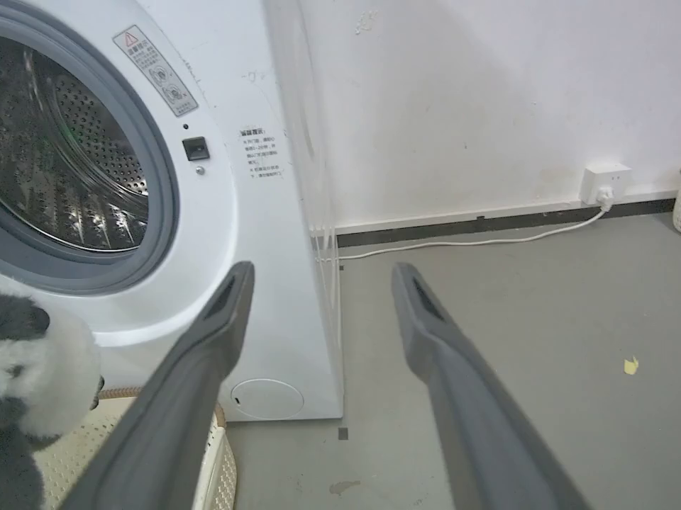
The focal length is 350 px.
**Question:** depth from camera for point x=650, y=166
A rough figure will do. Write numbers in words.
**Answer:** Ninety centimetres.

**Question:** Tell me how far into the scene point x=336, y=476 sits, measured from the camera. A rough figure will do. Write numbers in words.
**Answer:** Fifty-two centimetres.

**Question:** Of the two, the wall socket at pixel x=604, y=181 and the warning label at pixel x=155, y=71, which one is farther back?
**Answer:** The wall socket.

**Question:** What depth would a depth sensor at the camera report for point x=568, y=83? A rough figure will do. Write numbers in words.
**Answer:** Seventy-eight centimetres.

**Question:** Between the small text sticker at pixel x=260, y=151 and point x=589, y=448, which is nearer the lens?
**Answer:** The small text sticker at pixel x=260, y=151.

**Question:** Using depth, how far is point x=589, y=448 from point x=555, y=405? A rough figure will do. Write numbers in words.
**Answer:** Seven centimetres.

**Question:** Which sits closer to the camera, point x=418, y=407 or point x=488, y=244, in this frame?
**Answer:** Point x=418, y=407.

